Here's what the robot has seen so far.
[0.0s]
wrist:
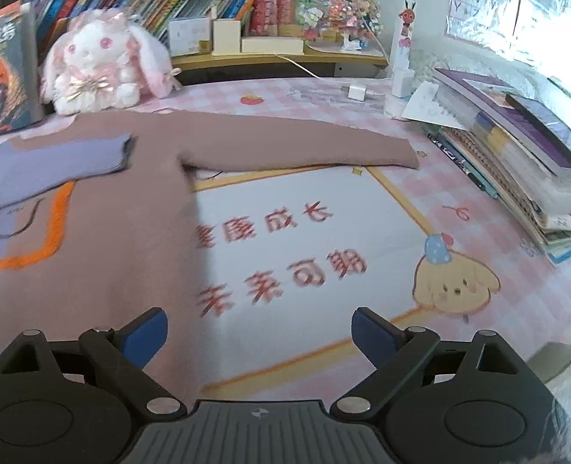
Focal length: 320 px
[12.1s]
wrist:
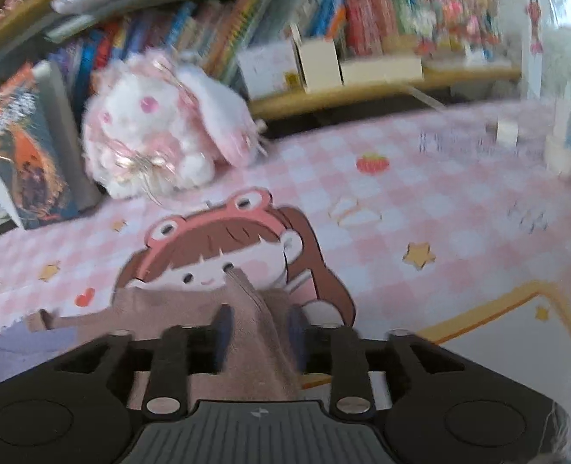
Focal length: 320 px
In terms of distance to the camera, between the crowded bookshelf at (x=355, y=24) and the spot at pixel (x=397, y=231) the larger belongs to the crowded bookshelf at (x=355, y=24).
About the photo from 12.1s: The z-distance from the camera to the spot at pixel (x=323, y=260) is 9.9 inches.
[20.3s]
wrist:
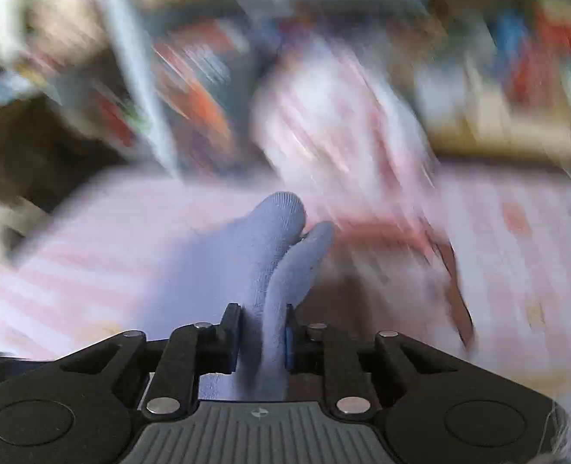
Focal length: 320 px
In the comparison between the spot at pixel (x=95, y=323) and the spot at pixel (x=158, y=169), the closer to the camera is the spot at pixel (x=95, y=323).
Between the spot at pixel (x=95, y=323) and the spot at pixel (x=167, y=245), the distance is 5.6 inches.
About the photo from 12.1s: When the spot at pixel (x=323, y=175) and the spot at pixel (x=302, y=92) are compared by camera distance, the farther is the spot at pixel (x=302, y=92).
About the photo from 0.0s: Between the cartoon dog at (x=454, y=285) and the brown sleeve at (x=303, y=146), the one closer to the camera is the cartoon dog.
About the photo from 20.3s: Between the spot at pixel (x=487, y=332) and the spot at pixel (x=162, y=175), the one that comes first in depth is the spot at pixel (x=487, y=332).
